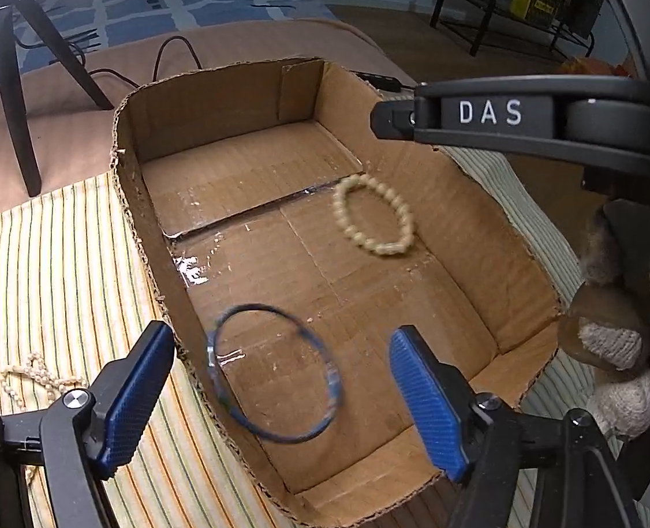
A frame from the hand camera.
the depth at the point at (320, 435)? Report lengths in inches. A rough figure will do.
Approximately 6in.
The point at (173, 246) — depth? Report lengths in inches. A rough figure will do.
The camera is 8in from the point at (173, 246).
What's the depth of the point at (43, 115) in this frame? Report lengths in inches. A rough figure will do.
The point at (43, 115) sits about 10in away.
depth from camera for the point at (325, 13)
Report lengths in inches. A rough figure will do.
About 20in.
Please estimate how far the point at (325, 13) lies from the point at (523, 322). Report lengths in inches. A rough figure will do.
I'd say 23in.
